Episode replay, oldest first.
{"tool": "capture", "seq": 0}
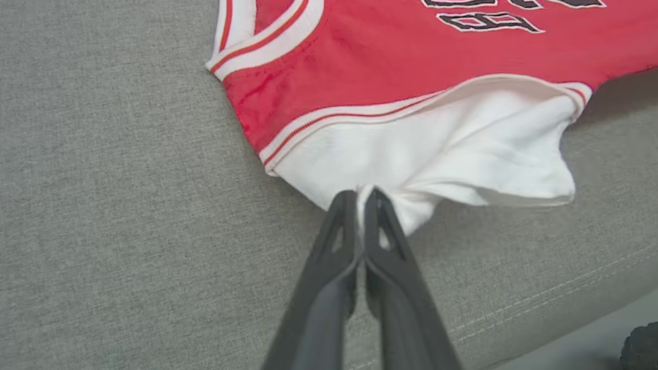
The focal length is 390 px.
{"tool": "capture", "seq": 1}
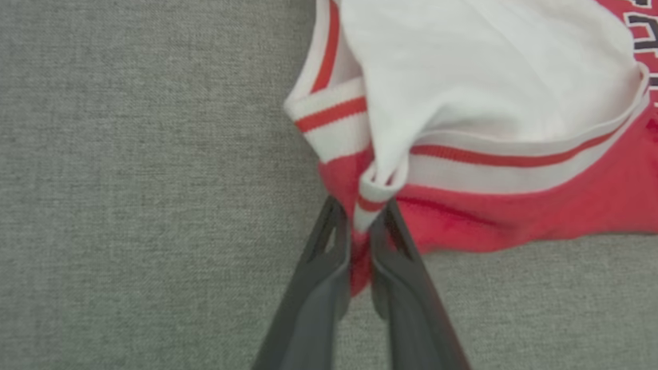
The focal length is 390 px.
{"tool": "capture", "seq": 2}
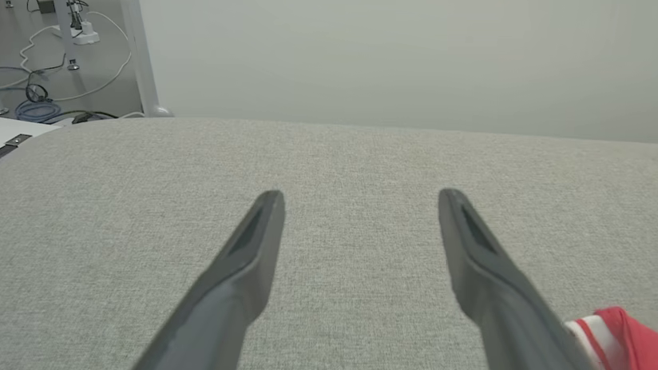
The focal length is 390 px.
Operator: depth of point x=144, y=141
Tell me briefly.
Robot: Approximately 390 mm.
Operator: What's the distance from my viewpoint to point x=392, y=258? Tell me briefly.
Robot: 269 mm from the camera.
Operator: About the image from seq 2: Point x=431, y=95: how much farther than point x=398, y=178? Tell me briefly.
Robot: 319 mm.
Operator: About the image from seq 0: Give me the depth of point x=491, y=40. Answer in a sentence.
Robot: It's roughly 256 mm from the lens.
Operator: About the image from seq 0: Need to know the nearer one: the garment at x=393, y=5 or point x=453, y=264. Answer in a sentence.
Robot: Point x=453, y=264 sits closer.
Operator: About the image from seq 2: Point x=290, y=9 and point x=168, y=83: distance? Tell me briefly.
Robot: Somewhere around 248 mm.
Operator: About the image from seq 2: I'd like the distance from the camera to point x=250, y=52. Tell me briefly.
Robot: Maybe 629 mm.
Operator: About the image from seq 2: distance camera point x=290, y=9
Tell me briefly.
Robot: Close to 586 mm.
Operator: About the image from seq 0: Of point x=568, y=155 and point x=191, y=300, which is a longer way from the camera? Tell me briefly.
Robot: point x=568, y=155
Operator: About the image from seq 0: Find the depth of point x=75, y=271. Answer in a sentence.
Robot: It's 179 mm away.
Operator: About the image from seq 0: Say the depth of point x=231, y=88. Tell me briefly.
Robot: Close to 219 mm.
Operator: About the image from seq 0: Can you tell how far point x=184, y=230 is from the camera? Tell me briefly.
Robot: Estimated at 192 mm.
